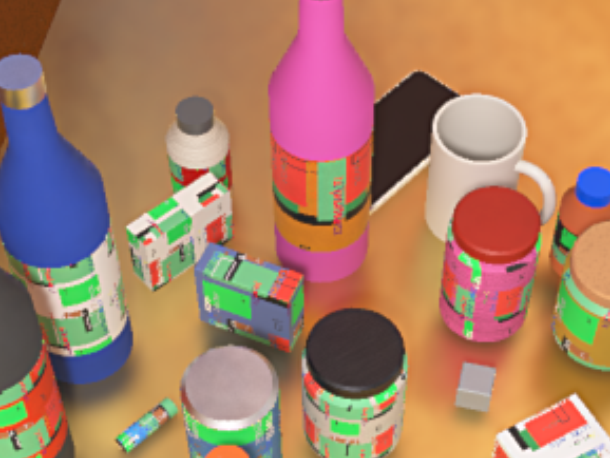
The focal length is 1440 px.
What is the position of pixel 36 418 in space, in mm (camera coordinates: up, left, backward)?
(-128, 180, -967)

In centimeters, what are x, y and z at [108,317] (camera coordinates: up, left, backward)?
(-6.5, 14.3, -105.1)

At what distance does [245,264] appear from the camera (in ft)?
3.54

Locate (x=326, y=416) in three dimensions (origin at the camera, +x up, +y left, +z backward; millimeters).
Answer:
(-131, -15, -999)

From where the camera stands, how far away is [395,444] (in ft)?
3.46

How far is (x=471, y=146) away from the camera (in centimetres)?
117.8

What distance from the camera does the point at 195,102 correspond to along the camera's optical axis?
113.6cm

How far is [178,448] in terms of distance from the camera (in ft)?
3.49

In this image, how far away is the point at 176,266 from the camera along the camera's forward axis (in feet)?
3.77

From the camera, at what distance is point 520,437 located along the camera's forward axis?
40.36 inches

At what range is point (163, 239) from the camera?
111.2 cm

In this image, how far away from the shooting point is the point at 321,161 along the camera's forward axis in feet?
3.40
